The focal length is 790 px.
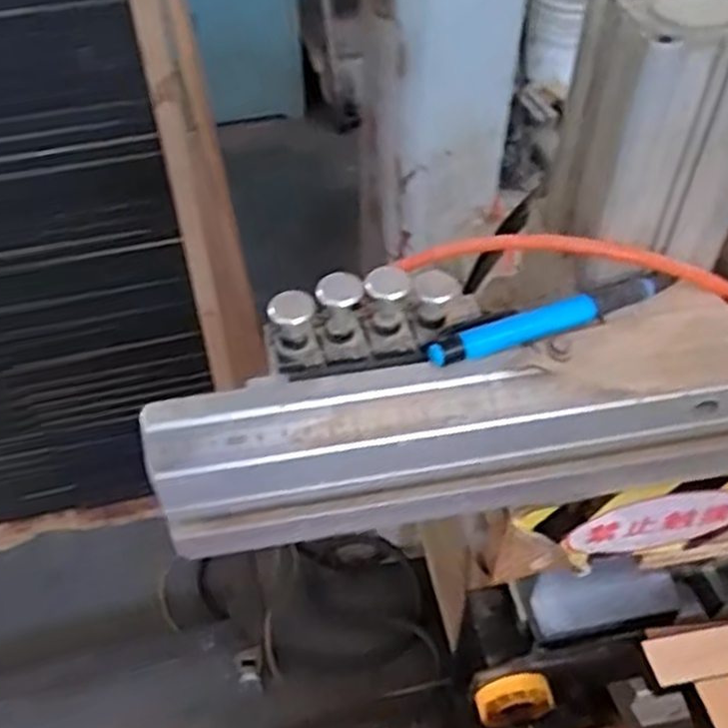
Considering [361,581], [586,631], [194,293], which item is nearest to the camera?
[586,631]

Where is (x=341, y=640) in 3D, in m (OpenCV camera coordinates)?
(-0.047, 0.568, 1.611)

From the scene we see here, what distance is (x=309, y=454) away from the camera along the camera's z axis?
333mm

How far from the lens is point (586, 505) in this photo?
41.1 centimetres

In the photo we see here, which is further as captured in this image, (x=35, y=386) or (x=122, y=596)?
(x=122, y=596)

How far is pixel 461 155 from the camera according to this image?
0.932 metres

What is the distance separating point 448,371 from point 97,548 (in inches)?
59.00

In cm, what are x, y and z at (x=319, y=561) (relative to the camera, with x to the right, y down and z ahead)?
(-9.4, 41.4, 164.4)

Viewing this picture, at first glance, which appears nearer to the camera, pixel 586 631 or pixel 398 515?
pixel 398 515

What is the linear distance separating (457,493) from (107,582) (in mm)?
1487

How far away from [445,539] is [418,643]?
23.8cm

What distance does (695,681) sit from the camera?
46.2 cm

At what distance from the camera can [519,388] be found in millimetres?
342

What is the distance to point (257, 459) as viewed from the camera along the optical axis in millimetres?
330

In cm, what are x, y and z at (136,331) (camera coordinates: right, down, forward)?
(-22.4, -3.2, 76.7)

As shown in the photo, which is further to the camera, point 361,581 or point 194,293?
point 361,581

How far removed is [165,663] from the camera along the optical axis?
1.426 meters

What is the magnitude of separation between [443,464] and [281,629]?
1364 mm

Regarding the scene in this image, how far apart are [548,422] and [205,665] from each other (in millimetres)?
1285

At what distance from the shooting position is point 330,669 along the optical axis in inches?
61.46

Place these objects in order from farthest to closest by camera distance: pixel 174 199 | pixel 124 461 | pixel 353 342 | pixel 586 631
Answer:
pixel 124 461, pixel 174 199, pixel 586 631, pixel 353 342

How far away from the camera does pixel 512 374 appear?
34.3 cm

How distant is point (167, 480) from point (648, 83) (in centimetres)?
24.4
